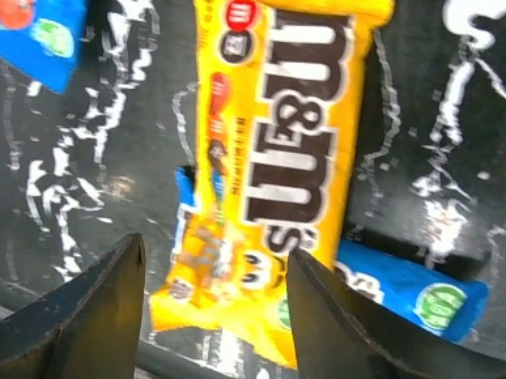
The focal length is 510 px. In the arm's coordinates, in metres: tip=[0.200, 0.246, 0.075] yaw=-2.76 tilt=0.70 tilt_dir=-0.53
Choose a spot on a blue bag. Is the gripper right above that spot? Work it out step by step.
Blue bag: at (422, 297)
Going straight down, the gripper lands at: (248, 227)
Offset right in the picture ~ 0.055 m
Offset up in the picture ~ -0.025 m
Picture right, in the arm's axes = (cos(yaw), sin(yaw)) = (cos(-2.76), sin(-2.76)) = (-0.928, -0.372)
Picture up, in the arm's axes = (-sin(yaw), cos(yaw)) = (0.372, -0.928)
Move = offset right * picture right + offset up * picture up = 0.055 * (-0.928, -0.372) + (-0.025) * (0.372, -0.928) = (-0.060, 0.003) m
Goal = tip + move = (0.200, 0.246) + (-0.060, 0.003) = (0.140, 0.249) m
Length of the move = sqrt((-0.060)**2 + 0.003**2) = 0.060 m
Lined up (within 0.02 m)? 0.060 >= 0.02, so no
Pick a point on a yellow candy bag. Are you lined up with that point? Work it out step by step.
Yellow candy bag: at (283, 136)
Going straight down, the gripper lands at: (248, 227)
Offset right in the picture ~ 0.007 m
Offset up in the picture ~ 0.029 m
Picture right, in the arm's axes = (cos(yaw), sin(yaw)) = (cos(-2.76), sin(-2.76)) = (-0.928, -0.372)
Picture up, in the arm's axes = (-sin(yaw), cos(yaw)) = (0.372, -0.928)
Move = offset right * picture right + offset up * picture up = 0.007 * (-0.928, -0.372) + 0.029 * (0.372, -0.928) = (0.004, -0.030) m
Goal = tip + move = (0.200, 0.246) + (0.004, -0.030) = (0.204, 0.216) m
Length of the move = sqrt(0.004**2 + (-0.030)**2) = 0.030 m
Lined up (within 0.02 m)? 0.030 >= 0.02, so no
